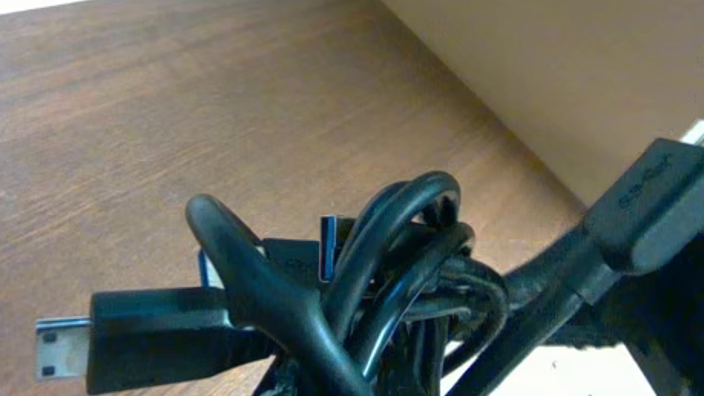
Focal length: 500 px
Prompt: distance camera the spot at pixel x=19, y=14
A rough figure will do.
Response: I'd estimate 52 cm.

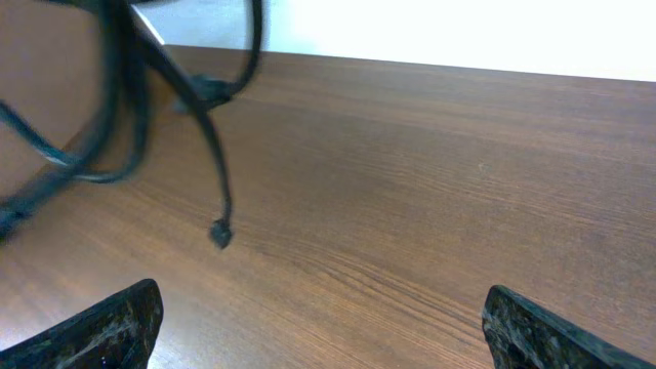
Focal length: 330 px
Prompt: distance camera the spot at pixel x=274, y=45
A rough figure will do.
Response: I'd estimate 75 cm.

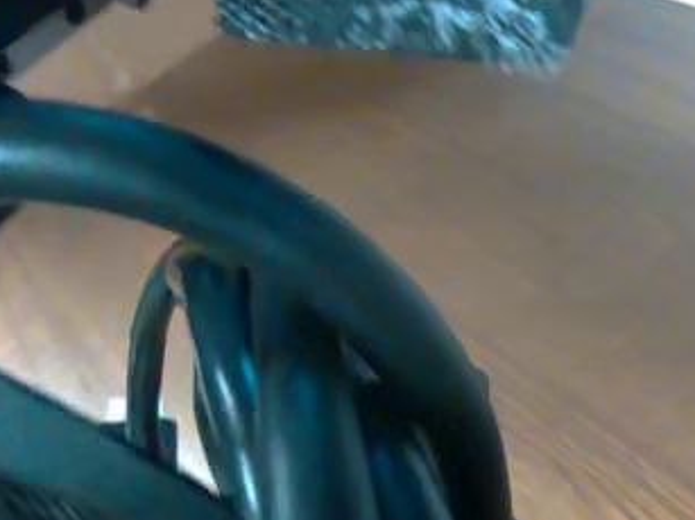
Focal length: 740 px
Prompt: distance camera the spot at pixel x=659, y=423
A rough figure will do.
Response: I'd estimate 42 cm.

